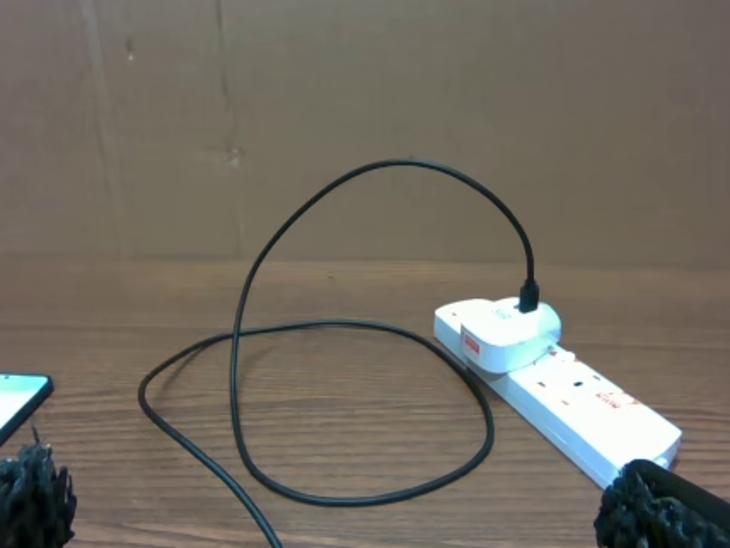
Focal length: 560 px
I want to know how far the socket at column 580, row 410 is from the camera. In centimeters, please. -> about 35.5 centimeters
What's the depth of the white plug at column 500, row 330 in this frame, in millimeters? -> about 392 millimeters
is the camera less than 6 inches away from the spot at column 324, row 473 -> no
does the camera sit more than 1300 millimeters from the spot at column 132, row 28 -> no
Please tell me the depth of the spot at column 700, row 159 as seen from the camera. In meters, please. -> about 0.574 meters
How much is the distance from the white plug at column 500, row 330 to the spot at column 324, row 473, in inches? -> about 6.1 inches
